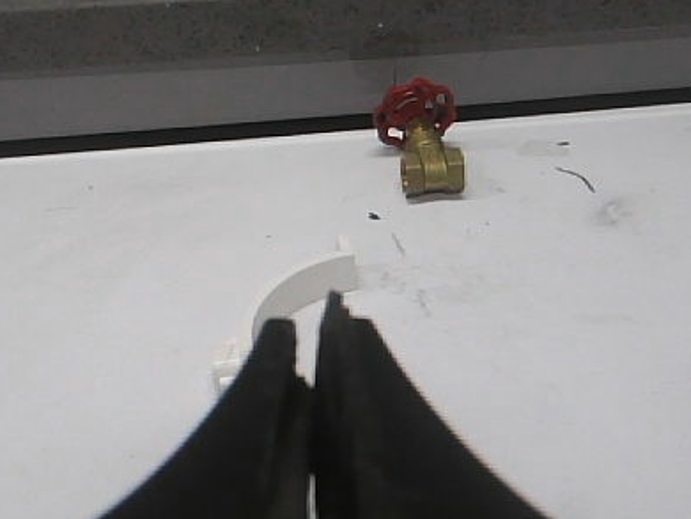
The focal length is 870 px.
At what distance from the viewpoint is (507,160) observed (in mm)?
530

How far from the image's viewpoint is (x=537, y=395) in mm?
360

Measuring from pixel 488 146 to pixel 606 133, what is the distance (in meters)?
0.079

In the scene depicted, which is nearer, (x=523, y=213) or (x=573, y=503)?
(x=573, y=503)

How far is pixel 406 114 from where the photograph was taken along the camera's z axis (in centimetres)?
51.9

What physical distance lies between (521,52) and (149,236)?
26.7 centimetres

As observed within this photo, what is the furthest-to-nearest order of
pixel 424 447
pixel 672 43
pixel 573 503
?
pixel 672 43 > pixel 573 503 > pixel 424 447

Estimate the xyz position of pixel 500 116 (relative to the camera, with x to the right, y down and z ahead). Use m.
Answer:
(0.104, -0.097, 0.582)

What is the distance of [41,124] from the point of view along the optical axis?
0.547 metres

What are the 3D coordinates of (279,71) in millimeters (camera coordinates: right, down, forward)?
(-42, -120, 544)

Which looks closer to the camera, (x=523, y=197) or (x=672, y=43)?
(x=523, y=197)

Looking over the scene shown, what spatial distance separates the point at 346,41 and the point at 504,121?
0.122m

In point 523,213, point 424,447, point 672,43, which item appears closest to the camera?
point 424,447

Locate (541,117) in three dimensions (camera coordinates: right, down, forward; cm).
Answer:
(13.2, -9.5, 58.3)

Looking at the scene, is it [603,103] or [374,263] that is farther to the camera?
[603,103]

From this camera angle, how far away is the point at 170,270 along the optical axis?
439 mm

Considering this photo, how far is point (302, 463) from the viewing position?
0.328 ft

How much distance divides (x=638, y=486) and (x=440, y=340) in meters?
0.102

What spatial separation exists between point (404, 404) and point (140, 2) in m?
0.460

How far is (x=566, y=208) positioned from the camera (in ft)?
1.582

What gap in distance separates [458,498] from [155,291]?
0.360 metres

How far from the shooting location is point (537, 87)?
1.888ft

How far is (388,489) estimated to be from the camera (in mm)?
79
